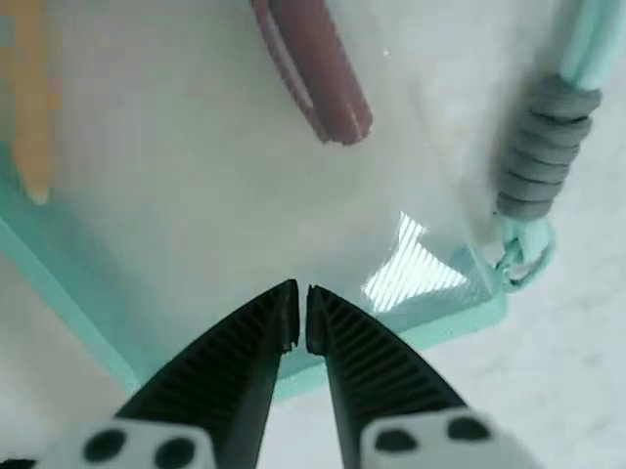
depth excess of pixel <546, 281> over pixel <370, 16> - 1.4 inches
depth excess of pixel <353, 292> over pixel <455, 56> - 1.6 inches
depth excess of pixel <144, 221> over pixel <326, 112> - 1.0 inches
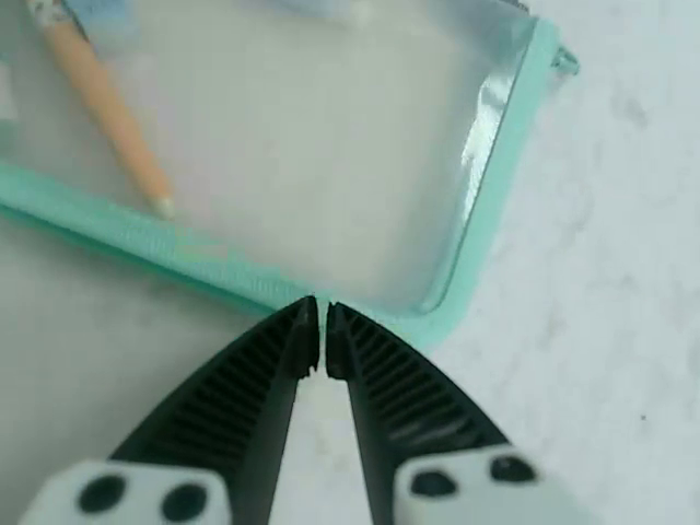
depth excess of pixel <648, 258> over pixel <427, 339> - 1.1 inches
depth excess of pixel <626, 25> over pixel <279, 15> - 1.2 inches
